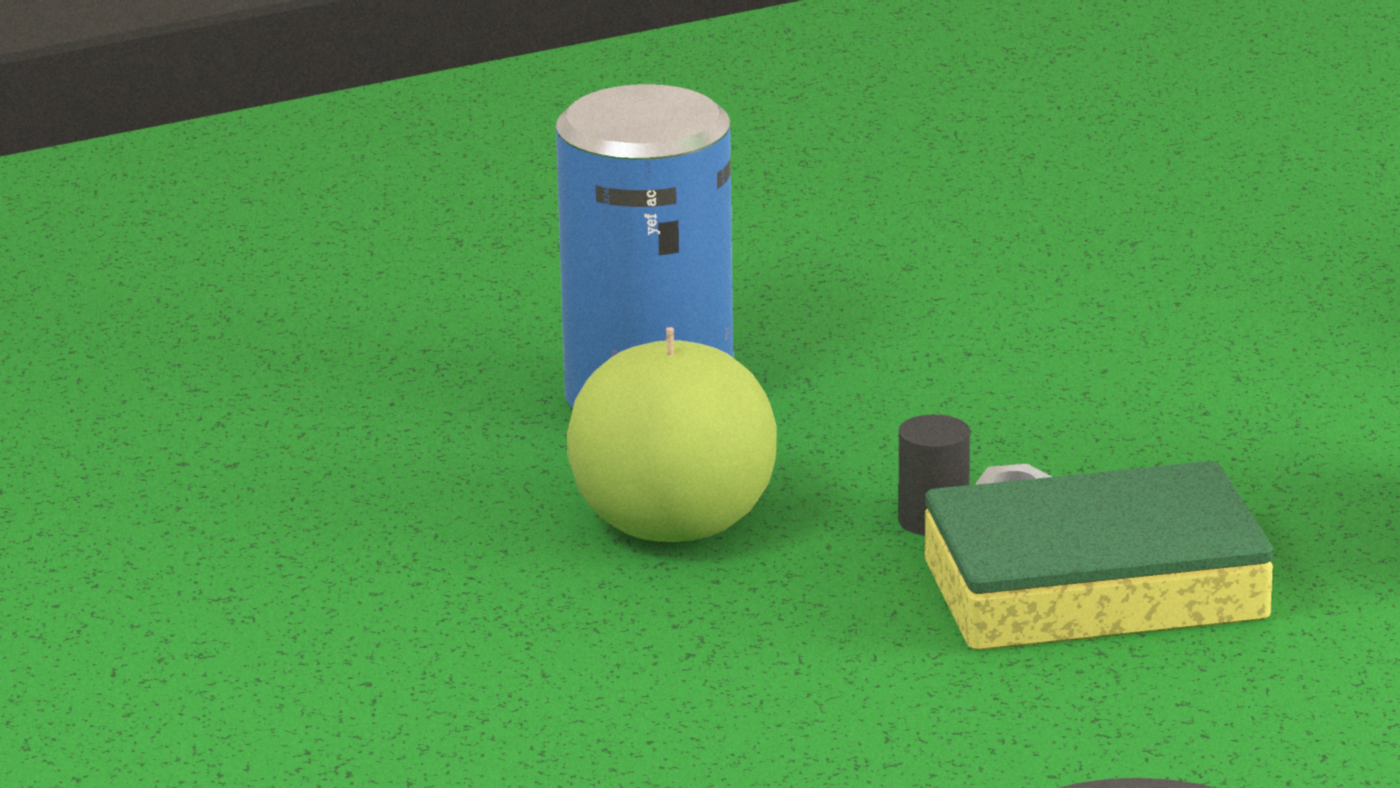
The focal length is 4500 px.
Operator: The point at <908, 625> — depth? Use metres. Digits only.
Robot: 1.60
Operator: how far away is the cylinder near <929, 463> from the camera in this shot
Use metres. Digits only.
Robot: 1.64
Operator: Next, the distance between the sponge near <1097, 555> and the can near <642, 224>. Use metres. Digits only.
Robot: 0.23
